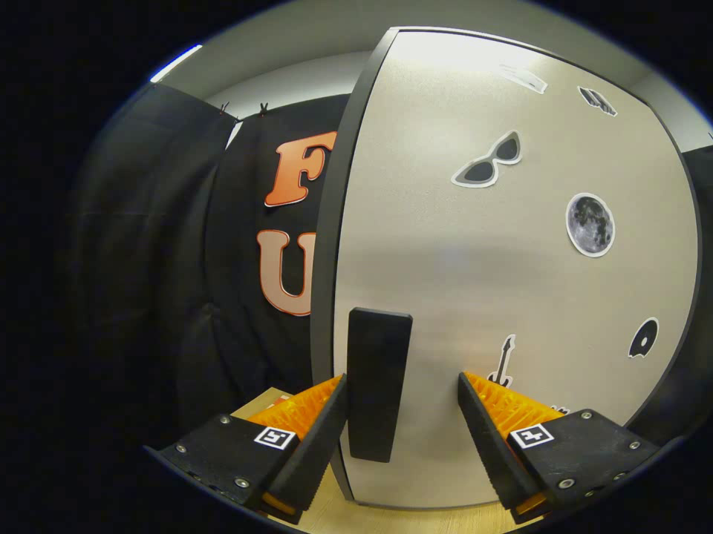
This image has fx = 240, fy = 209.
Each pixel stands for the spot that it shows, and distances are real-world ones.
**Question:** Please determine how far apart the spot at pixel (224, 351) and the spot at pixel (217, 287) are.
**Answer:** 33.5 cm.

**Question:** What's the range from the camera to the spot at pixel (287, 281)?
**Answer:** 91.6 cm.

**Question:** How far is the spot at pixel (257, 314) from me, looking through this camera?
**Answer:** 98.3 cm.

